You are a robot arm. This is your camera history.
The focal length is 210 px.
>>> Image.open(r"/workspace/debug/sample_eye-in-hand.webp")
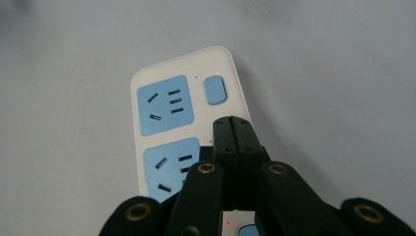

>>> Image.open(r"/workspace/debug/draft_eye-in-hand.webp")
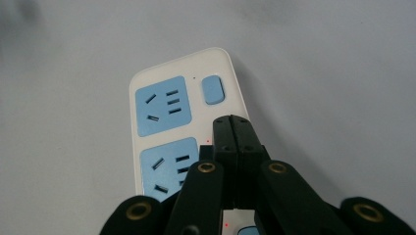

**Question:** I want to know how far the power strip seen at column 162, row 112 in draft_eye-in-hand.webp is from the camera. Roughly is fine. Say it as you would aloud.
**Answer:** five inches

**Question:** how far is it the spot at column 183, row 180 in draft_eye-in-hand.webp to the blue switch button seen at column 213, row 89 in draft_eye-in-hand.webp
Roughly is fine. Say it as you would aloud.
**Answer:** two inches

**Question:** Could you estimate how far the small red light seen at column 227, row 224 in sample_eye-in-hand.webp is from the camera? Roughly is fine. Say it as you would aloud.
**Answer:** four inches

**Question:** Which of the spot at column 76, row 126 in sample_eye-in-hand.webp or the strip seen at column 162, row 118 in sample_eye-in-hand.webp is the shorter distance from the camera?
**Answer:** the strip seen at column 162, row 118 in sample_eye-in-hand.webp

